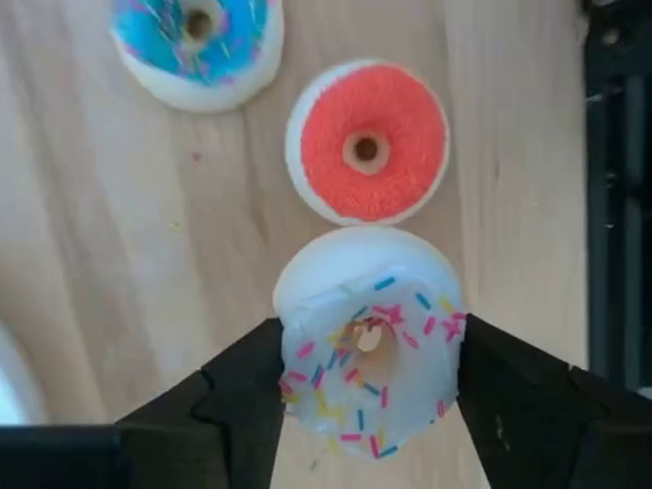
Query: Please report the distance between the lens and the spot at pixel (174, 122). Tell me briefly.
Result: 5.6 inches.
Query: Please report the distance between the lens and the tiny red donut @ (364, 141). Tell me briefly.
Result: 5.3 inches.
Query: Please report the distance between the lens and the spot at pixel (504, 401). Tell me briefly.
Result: 3.1 inches.
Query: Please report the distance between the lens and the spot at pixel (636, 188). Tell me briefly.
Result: 6.0 inches.
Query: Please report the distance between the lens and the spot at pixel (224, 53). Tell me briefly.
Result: 4.8 inches.
